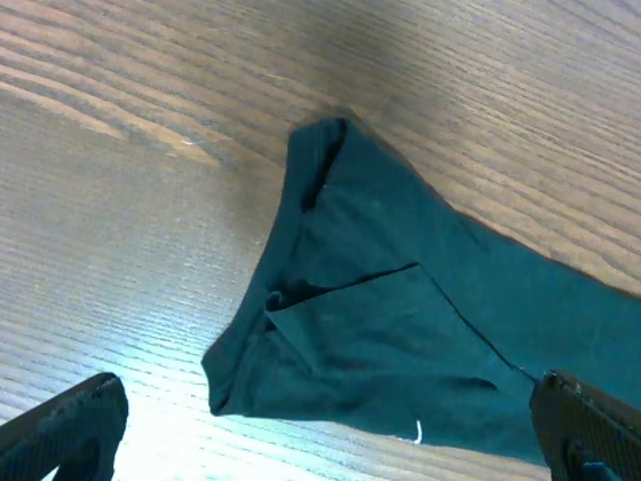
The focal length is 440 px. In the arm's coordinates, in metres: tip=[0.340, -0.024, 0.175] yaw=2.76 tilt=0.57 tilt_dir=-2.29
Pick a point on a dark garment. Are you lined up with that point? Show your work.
Dark garment: at (405, 319)
Going straight down, the gripper lands at: (269, 317)
Offset right in the picture ~ 0.090 m
Offset up in the picture ~ -0.003 m
Picture right, in the arm's axes = (cos(yaw), sin(yaw)) = (cos(2.76), sin(2.76)) = (-0.928, 0.372)
Picture up, in the arm's axes = (-sin(yaw), cos(yaw)) = (-0.372, -0.928)
Move = offset right * picture right + offset up * picture up = 0.090 * (-0.928, 0.372) + (-0.003) * (-0.372, -0.928) = (-0.082, 0.036) m
Target = tip + move = (0.340, -0.024) + (-0.082, 0.036) = (0.258, 0.012) m
Length of the move = sqrt((-0.082)**2 + 0.036**2) = 0.090 m
Lined up (within 0.02 m)? 0.090 >= 0.02, so no
